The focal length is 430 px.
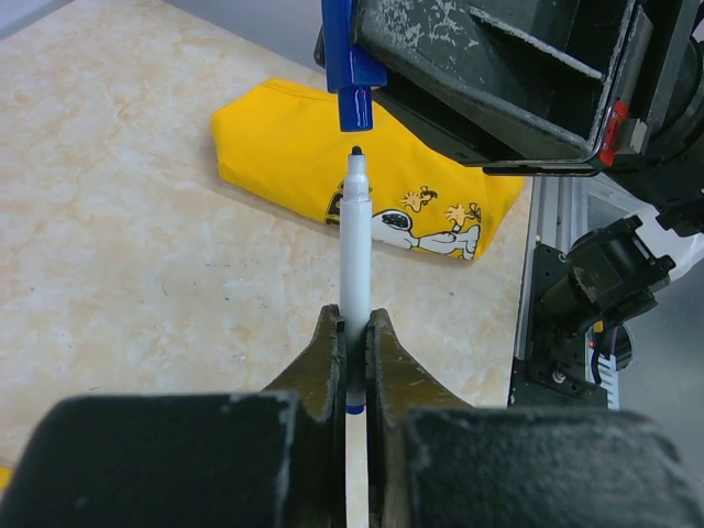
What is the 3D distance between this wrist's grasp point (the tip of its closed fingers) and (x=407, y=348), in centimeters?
30.9

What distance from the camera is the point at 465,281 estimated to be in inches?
20.26

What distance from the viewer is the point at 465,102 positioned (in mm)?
117

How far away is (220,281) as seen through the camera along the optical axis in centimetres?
42.8

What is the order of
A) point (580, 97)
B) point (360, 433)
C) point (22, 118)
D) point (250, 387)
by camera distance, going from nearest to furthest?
point (360, 433) < point (580, 97) < point (250, 387) < point (22, 118)

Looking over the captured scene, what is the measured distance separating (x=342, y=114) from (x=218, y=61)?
0.586 metres

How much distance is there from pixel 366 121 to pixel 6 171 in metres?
0.479

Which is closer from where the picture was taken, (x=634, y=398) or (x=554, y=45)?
(x=554, y=45)

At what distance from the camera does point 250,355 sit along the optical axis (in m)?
0.397

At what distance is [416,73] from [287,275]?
1.178 ft

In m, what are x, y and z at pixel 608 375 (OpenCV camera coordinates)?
(0.291, 0.129, 0.494)

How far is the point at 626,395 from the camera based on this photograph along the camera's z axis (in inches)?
19.18

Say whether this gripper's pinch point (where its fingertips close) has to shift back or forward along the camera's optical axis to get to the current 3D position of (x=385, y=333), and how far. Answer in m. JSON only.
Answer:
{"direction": "back", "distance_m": 0.031}

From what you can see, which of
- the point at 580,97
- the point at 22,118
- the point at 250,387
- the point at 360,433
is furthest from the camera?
the point at 22,118

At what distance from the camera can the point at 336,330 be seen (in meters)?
0.121

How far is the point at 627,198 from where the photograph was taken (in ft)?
2.281

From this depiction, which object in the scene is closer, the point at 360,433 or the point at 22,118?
the point at 360,433

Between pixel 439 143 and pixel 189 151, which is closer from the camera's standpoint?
pixel 439 143

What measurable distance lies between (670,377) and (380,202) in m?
0.415

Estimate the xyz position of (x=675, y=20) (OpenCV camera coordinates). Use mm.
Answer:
(99, -76, 132)

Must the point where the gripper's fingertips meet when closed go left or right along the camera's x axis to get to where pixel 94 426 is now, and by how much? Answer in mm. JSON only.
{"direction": "left", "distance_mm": 21}

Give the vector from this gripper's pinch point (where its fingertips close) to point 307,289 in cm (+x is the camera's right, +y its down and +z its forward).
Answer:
(-5.3, 0.7, 30.1)

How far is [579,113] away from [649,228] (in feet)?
1.073

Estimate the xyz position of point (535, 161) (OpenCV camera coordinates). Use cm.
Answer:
(5.8, -3.4, 14.0)

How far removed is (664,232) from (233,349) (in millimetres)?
406

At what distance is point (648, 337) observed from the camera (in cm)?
54.5

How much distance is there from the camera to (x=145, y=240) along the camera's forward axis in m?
0.429
